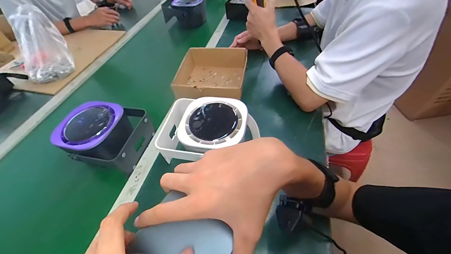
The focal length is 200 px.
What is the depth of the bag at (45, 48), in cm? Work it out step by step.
Opposite edges: (26, 3), (52, 81)
Real size ≈ 29.7 cm
Size in the image = √((52 - 26)² + (81 - 3)²) = 82 px
Distance from the camera = focal length × real size / size in the image = 200 × 29.7 / 82 = 72.4 cm
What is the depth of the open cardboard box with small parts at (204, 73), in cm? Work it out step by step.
Opposite edges: (175, 74), (244, 74)
Real size ≈ 21.7 cm
Size in the image = 244 - 175 = 69 px
Distance from the camera = focal length × real size / size in the image = 200 × 21.7 / 69 = 62.9 cm
